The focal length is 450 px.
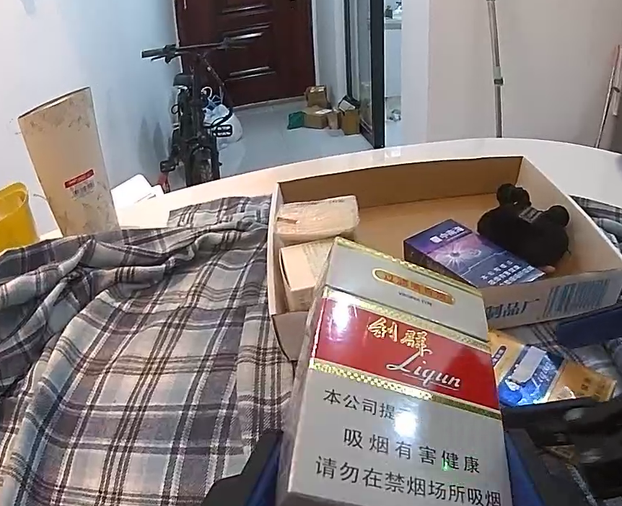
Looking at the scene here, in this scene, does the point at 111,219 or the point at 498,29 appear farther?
the point at 498,29

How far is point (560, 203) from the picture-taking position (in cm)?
32.6

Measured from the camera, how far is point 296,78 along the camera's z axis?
397.3cm

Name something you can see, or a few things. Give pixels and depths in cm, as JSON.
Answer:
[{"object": "tall paper tube", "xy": [67, 160], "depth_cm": 38.8}, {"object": "plaid shirt", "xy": [34, 356], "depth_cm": 29.1}]

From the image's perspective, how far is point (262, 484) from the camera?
86 mm

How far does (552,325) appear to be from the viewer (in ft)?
0.87

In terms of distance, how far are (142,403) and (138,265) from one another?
0.14 metres

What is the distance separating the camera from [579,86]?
1533 millimetres

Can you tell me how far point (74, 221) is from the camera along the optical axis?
417mm

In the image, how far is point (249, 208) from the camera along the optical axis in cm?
45.7

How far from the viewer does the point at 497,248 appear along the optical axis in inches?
11.99

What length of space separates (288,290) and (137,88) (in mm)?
2436

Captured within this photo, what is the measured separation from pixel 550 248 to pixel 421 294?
211 mm

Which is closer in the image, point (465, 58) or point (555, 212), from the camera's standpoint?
point (555, 212)

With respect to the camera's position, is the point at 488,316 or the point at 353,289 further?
the point at 488,316

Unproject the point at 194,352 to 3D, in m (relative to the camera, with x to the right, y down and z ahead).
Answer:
(-0.081, 0.065, 0.290)

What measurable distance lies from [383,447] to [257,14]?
4.20 metres

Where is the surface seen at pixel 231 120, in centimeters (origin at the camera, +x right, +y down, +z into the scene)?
(-58.0, -93.6, 300.5)
